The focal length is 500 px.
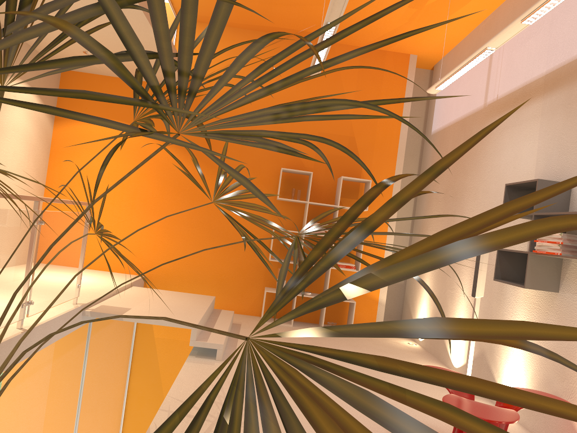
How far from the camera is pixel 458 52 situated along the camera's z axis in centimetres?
630

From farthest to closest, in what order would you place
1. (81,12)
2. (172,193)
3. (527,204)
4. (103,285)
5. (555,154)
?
(172,193) > (103,285) > (555,154) > (81,12) > (527,204)

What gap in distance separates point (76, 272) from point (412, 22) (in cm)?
459

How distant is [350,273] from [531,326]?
6307 millimetres

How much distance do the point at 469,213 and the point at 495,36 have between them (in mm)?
2168

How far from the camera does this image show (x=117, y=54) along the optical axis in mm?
929

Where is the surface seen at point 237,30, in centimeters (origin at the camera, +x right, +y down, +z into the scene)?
(-69, -253, 680)

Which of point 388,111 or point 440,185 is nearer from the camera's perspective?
point 388,111

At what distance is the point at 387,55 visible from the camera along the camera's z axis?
6.91 metres

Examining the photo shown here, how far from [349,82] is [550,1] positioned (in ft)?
13.2

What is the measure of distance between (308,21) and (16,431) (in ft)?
17.3

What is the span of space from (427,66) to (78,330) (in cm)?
582

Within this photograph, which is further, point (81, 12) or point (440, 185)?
point (440, 185)

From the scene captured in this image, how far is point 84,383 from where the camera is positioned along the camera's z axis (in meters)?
4.86

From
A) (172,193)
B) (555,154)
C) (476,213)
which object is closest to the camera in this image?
(555,154)

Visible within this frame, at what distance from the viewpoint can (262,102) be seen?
22.3 feet

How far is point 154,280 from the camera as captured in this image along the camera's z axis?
671 centimetres

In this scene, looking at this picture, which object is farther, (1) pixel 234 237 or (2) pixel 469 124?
(1) pixel 234 237

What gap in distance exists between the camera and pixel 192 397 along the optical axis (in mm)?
695

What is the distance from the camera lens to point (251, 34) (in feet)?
22.4

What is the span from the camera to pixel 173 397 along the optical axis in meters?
3.46

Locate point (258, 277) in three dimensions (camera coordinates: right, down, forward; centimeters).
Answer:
(-41, 83, 678)

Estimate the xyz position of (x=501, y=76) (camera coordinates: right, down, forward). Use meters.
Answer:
(2.12, -1.39, 4.97)
